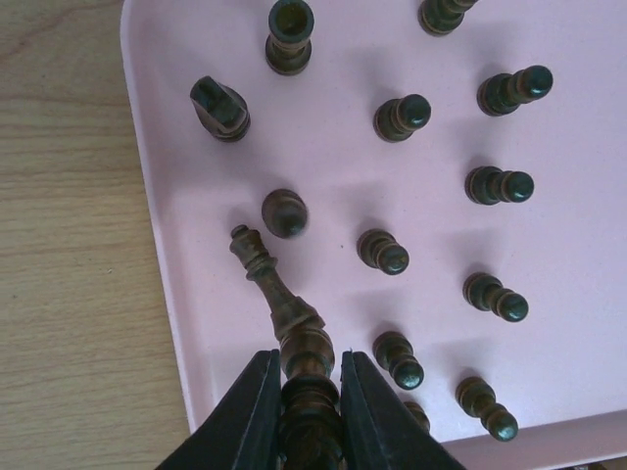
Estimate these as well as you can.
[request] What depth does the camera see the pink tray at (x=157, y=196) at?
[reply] approximately 5.4 in
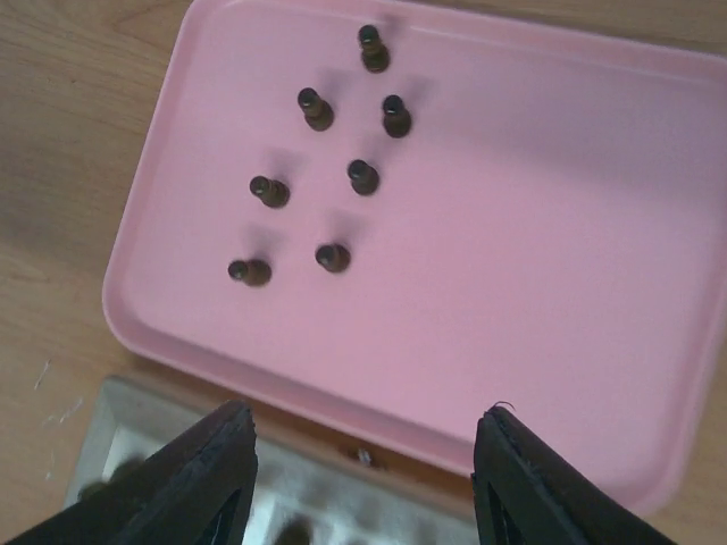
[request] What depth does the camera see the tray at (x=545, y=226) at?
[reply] approximately 8.8 in
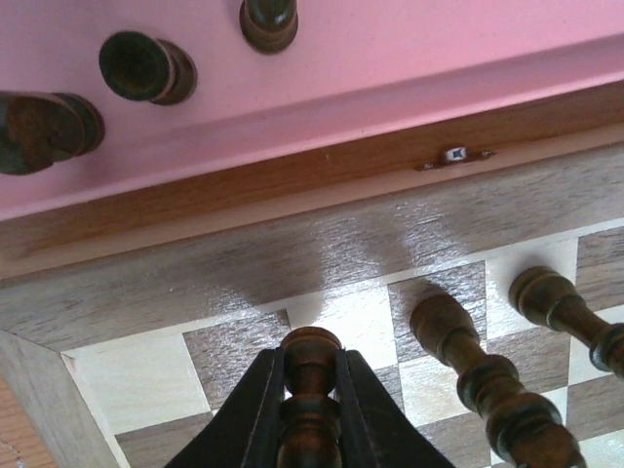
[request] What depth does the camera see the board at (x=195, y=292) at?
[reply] approximately 4.1 in
